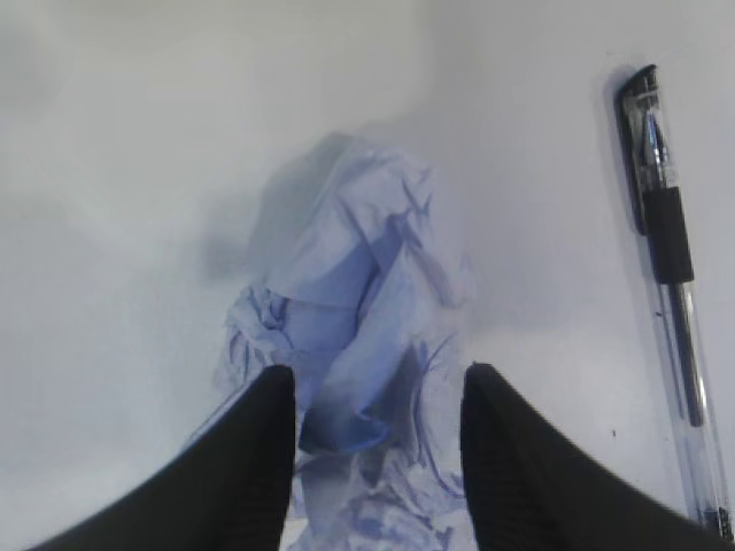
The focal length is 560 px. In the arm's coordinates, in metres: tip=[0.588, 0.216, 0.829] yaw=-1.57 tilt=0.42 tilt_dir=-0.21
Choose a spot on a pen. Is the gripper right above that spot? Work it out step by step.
Pen: at (657, 198)
Spot straight below the gripper: (370, 389)
Gap right in the picture ≈ 0.093 m
Gap up in the picture ≈ 0.053 m
Picture right, in the arm's axes = (cos(yaw), sin(yaw)) = (cos(-1.57), sin(-1.57)) = (0.001, -1.000)
Picture up, in the arm's axes = (-sin(yaw), cos(yaw)) = (1.000, 0.001)
Move = gap right * picture right + gap up * picture up = 0.093 * (0.001, -1.000) + 0.053 * (1.000, 0.001) = (0.053, -0.093) m
Target = tip + move = (0.588, 0.216) + (0.053, -0.093) = (0.641, 0.123) m
Length of the move = sqrt(0.053^2 + (-0.093)^2) = 0.107 m
Lined up (within 0.02 m)? 0.107 >= 0.02, so no
